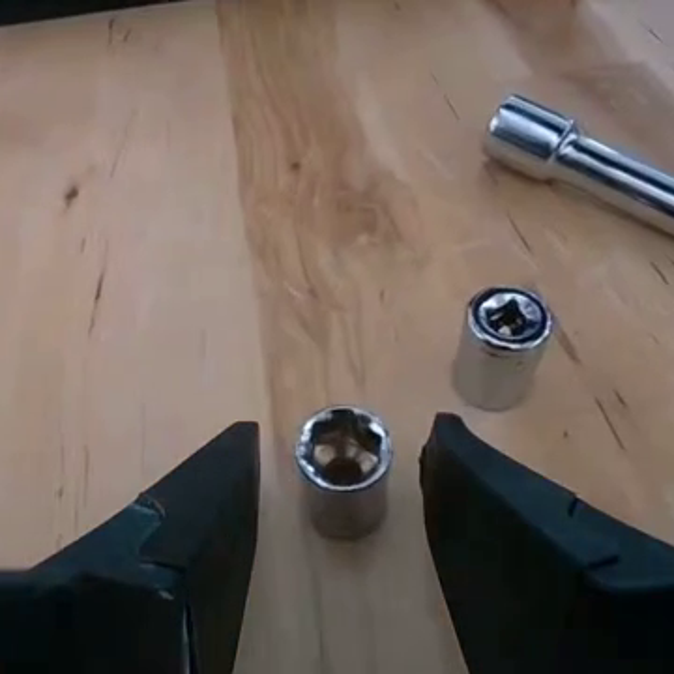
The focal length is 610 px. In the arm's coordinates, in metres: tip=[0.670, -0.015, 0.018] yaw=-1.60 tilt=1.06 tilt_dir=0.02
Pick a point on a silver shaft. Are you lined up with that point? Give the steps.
Silver shaft: pixel (536, 141)
Spot straight below the gripper: (349, 449)
Gap right in the picture ~ 0.053 m
Gap up in the picture ~ 0.082 m
Picture right, in the arm's axes = (cos(yaw), sin(yaw)) = (cos(-1.60), sin(-1.60)) = (-0.029, -1.000)
Picture up, in the arm's axes = (-sin(yaw), cos(yaw)) = (1.000, -0.029)
Move = gap right * picture right + gap up * picture up = 0.053 * (-0.029, -1.000) + 0.082 * (1.000, -0.029) = (0.080, -0.055) m
Goal = tip + move = (0.670, -0.015) + (0.080, -0.055) = (0.750, -0.070) m
Length of the move = sqrt(0.080**2 + (-0.055)**2) = 0.097 m
Lined up (within 0.02 m)? 0.097 >= 0.02, so no
